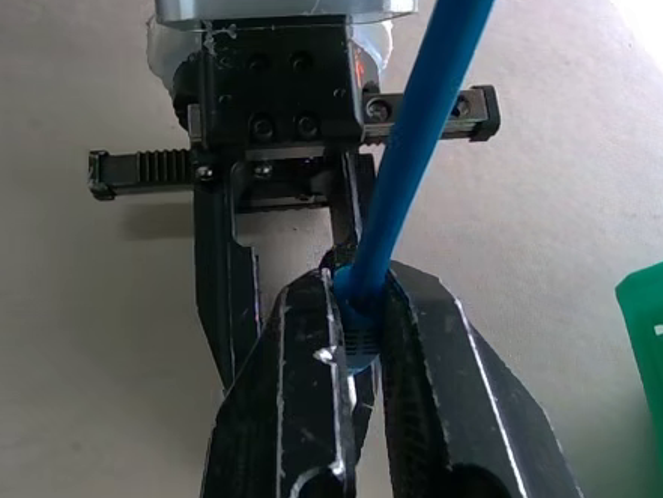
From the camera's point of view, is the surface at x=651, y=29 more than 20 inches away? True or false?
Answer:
False
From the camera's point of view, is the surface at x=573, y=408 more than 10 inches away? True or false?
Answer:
False
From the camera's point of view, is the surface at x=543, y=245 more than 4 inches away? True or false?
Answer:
True
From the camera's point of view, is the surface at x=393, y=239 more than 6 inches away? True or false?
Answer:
False
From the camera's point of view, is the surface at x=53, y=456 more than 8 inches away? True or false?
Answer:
False
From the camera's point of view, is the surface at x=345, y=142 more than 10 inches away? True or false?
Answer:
False
